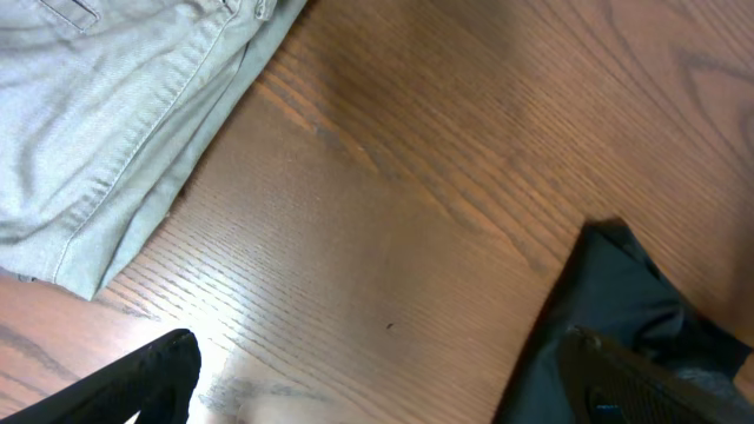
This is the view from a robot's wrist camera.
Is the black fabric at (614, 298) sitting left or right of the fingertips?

Right, I think.

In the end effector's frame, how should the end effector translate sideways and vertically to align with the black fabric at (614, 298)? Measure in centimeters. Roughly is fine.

You'd move 23 centimeters to the right and 16 centimeters down.

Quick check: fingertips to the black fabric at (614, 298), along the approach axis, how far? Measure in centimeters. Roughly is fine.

Estimated 22 centimeters.

